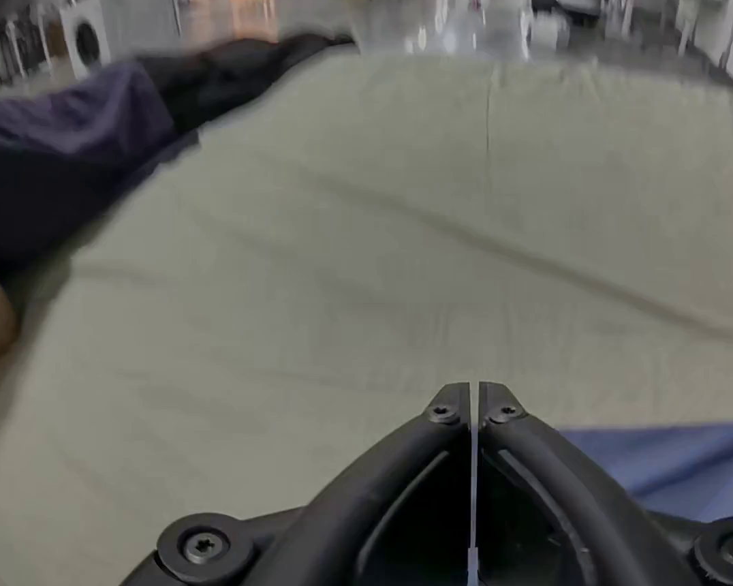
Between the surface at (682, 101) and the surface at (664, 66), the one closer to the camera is the surface at (682, 101).
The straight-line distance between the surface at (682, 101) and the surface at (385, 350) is 80.4 cm.
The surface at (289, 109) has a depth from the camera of 59.4 cm.
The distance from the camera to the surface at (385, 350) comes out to 28.6 cm.
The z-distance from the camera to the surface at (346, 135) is 51.1 cm.
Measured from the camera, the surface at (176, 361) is 29.9 cm away.
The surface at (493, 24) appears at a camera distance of 289.9 cm.
